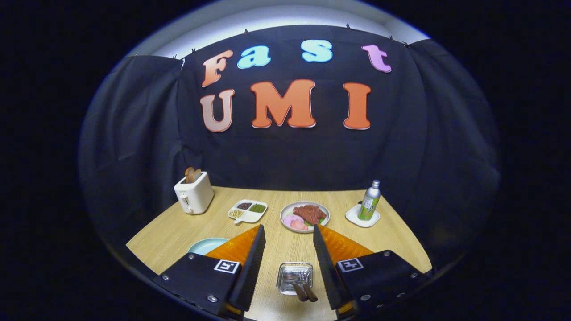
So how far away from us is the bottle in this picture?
About 0.47 m
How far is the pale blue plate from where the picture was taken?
About 0.38 m
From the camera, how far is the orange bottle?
Not in frame
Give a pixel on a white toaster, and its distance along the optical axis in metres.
x=193, y=192, 0.54 m
